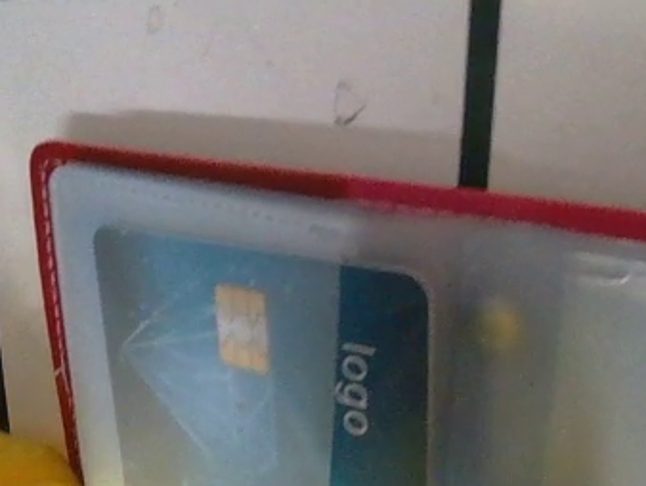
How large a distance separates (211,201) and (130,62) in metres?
0.04

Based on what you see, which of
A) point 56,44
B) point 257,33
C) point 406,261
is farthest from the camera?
point 56,44

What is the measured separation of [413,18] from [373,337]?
0.04m

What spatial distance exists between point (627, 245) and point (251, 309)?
4.6 cm

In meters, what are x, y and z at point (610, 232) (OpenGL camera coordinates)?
(0.032, 0.001, -0.083)

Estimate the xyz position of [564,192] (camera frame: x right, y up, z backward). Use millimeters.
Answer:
(28, 6, -87)

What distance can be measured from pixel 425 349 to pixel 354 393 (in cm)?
1.2

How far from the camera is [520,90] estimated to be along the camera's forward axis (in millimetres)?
88

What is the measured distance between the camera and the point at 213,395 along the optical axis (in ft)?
0.34

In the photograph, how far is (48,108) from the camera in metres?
0.13

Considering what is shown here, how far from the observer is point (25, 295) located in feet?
0.47

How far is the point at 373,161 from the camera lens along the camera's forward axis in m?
0.10

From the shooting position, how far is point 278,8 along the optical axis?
0.340 ft

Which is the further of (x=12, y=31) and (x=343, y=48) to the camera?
(x=12, y=31)

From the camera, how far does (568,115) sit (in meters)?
0.09

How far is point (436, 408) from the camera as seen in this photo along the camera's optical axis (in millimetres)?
87

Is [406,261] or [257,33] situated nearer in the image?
[406,261]

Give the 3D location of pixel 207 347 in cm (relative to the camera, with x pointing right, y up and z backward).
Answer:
(-1.6, -1.4, -10.3)

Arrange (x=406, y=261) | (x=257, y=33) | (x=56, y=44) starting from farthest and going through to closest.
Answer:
(x=56, y=44) → (x=257, y=33) → (x=406, y=261)

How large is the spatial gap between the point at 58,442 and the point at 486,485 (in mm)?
94

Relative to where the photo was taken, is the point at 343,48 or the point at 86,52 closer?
the point at 343,48

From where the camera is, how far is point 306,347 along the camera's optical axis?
9.4cm

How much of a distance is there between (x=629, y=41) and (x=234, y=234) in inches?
2.00
